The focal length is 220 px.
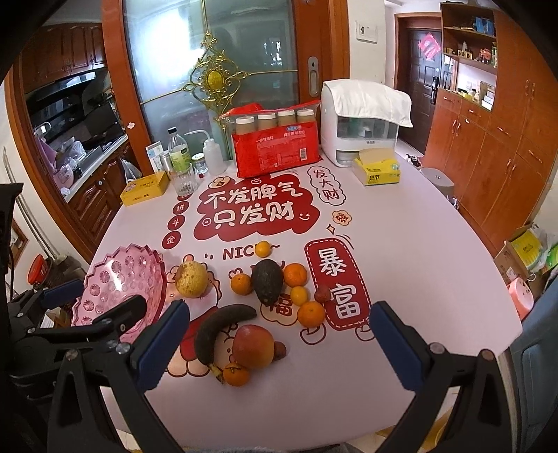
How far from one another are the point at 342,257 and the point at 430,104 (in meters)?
2.944

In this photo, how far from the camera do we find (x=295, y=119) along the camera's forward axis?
2.017 feet

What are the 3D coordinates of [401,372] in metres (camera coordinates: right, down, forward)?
(0.055, 0.063, 0.067)

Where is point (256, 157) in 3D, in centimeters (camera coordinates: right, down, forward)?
(-6.8, -21.3, 63.7)

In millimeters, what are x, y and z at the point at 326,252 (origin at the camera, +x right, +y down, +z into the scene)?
(100, 54, 444)

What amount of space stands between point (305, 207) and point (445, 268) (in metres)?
0.388

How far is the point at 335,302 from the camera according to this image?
0.358m

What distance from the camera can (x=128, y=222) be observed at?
0.583 metres

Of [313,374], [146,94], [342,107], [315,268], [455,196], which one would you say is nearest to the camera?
[313,374]

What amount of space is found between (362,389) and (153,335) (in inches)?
12.60

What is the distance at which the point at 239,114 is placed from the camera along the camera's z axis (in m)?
0.566

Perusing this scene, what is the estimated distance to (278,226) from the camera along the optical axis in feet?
1.680

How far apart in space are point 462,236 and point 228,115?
0.759 meters

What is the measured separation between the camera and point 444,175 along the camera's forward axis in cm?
123.4

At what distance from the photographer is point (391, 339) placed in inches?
3.22

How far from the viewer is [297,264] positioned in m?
0.381

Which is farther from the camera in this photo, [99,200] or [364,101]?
[99,200]

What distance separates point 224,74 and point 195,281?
682 mm

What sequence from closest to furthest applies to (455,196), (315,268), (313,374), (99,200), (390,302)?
(313,374)
(390,302)
(315,268)
(99,200)
(455,196)

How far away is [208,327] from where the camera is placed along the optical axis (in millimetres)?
310

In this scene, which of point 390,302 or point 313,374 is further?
point 390,302

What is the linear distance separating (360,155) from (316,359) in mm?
569
